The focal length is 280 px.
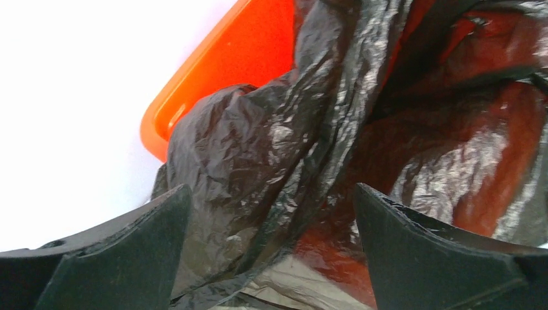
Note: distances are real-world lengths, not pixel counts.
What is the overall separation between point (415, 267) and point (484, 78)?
0.509ft

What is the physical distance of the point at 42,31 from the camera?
1.389 ft

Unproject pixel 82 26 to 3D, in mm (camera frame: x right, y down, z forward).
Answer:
(-319, -214, 454)

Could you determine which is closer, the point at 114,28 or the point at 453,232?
the point at 453,232

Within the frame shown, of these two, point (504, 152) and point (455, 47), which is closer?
point (504, 152)

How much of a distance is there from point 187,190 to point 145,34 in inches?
19.83

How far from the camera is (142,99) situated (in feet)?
1.92

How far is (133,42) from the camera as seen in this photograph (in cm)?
51.9

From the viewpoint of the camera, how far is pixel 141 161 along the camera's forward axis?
2.169 ft

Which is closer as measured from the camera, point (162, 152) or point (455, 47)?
point (455, 47)

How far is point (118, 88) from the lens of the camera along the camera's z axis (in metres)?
0.54

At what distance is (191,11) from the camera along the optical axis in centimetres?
56.5

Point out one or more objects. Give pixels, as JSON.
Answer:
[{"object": "bag", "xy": [258, 142]}]

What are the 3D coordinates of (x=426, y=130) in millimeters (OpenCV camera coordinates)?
(106, -18, 193)

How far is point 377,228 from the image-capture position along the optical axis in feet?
0.37

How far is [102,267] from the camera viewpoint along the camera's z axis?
7.1 cm

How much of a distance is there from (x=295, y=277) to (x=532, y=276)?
0.467ft

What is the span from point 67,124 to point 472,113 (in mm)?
612
